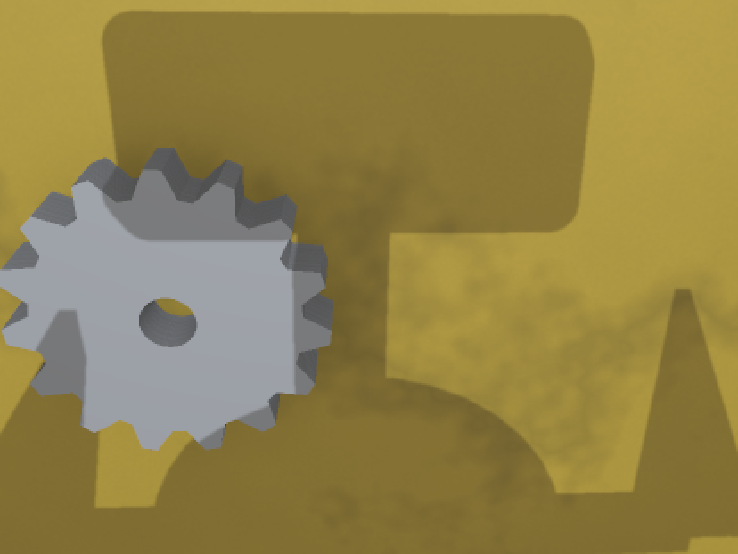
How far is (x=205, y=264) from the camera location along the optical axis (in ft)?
0.437

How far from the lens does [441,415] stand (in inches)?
6.30

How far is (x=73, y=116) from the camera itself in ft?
0.434

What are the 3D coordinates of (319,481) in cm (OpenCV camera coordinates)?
(-0.9, 4.0, 16.7)

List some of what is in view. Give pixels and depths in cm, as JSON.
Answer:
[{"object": "gear", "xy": [168, 259], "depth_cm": 13.3}]

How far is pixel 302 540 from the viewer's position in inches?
6.87

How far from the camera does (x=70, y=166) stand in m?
0.136

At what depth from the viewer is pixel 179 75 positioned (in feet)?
0.424

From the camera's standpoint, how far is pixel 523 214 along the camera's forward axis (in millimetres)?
140

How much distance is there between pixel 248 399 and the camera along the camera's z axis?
146mm

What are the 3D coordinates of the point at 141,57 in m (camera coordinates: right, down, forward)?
(-0.034, -0.033, 0.128)
